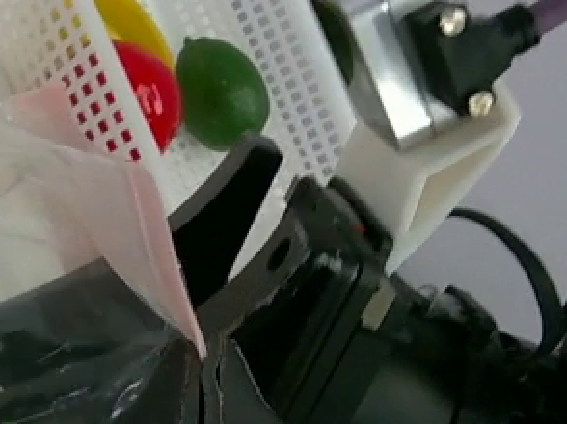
Q: Give me the depth of the spot at pixel (76,53). Roughly is fine.
A: 15 inches
Q: camera to the spot at pixel (382,216) distance pls
Roughly is fine.
A: 8 inches
Q: Is the spot at pixel (47,12) or the spot at pixel (218,303) the nearer one?
A: The spot at pixel (218,303)
Q: What's the straight distance from the spot at pixel (47,12) over to the spot at pixel (218,303)? Roughly is fine.
A: 11 inches
Q: how far away is the spot at pixel (332,0) from the camera in this shot
Roughly is fine.
A: 7 inches
Q: Tell me the distance from the viewpoint to the spot at pixel (419,423). Roughly is fine.
A: 8 inches
Q: What distance is the spot at pixel (182,228) from the camera at? Roughly is fine.
A: 9 inches
Q: Between the spot at pixel (382,216) and the spot at pixel (76,53), how far is it? Roughly is fine.
A: 10 inches
